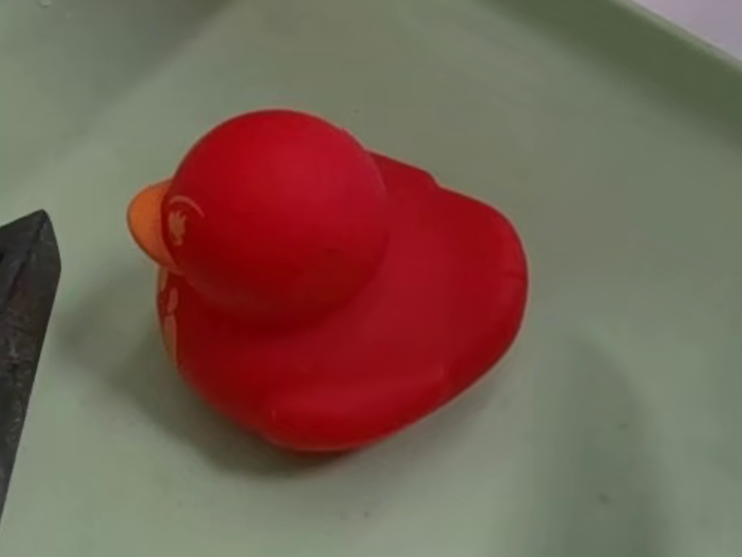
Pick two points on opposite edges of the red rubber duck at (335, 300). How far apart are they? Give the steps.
Actual span ≈ 5.1 cm
Endpoints: (137, 194), (480, 377)
Span in pixels = √((480 − 137)² + (377 − 194)²) = 389 px
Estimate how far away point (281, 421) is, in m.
0.123
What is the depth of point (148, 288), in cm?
14.9
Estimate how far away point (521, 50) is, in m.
0.184
